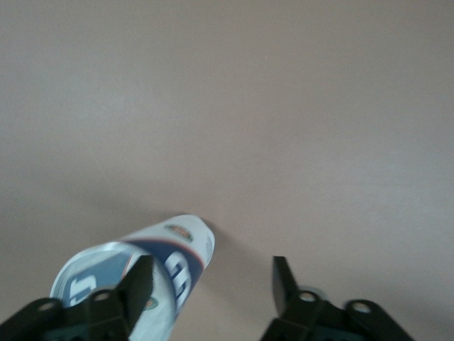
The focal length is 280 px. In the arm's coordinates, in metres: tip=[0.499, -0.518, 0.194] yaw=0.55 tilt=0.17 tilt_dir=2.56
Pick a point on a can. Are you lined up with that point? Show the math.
Can: pixel (174, 259)
Going straight down, the gripper lands at: (233, 231)
Offset right in the image ~ -0.032 m
Offset up in the image ~ 0.004 m
Image right, in the arm's axes = (cos(yaw), sin(yaw)) = (cos(0.55), sin(0.55)) = (0.853, 0.523)
Image up, in the arm's axes = (-sin(yaw), cos(yaw)) = (-0.523, 0.853)
Move = offset right * image right + offset up * image up = -0.032 * (0.853, 0.523) + 0.004 * (-0.523, 0.853) = (-0.029, -0.013) m
Target = tip + move = (0.499, -0.518) + (-0.029, -0.013) = (0.470, -0.531) m
Distance to move = sqrt((-0.029)**2 + (-0.013)**2) = 0.032 m
Lined up (within 0.02 m)? 0.032 >= 0.02, so no
